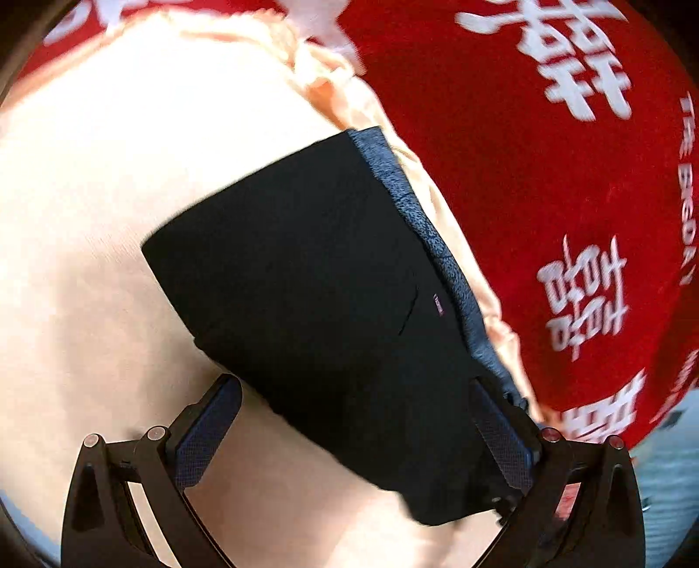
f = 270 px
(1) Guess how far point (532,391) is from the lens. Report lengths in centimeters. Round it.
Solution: That's 43 cm.
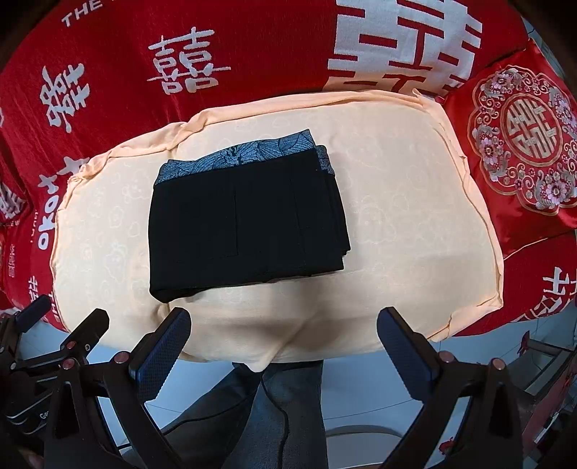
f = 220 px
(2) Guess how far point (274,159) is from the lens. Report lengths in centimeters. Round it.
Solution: That's 28 cm.
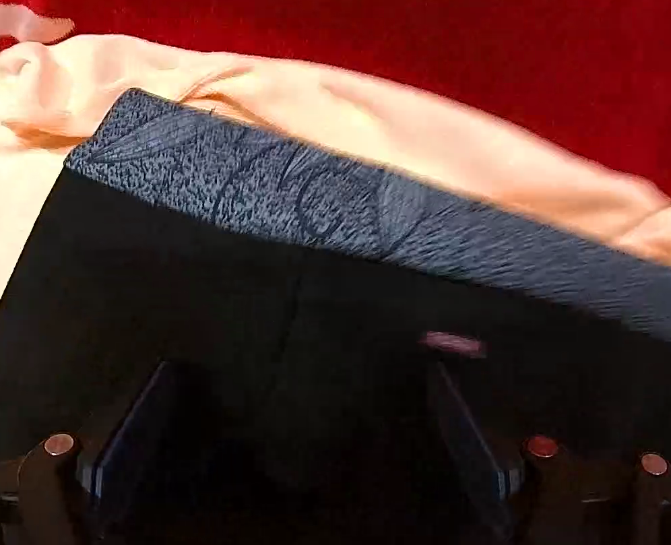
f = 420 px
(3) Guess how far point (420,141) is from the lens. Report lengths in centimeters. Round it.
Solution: That's 17 cm.
